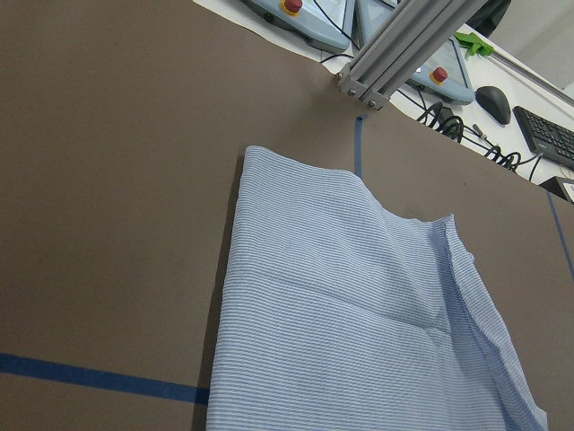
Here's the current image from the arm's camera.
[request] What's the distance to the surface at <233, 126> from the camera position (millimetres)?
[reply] Roughly 412 millimetres.
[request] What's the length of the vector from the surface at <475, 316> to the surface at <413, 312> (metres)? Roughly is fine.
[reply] Roughly 0.08 metres.
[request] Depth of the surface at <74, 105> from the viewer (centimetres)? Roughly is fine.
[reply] Roughly 34 centimetres.
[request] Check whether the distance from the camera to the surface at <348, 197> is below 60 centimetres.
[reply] Yes.
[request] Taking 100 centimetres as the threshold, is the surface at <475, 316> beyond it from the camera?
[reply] No.
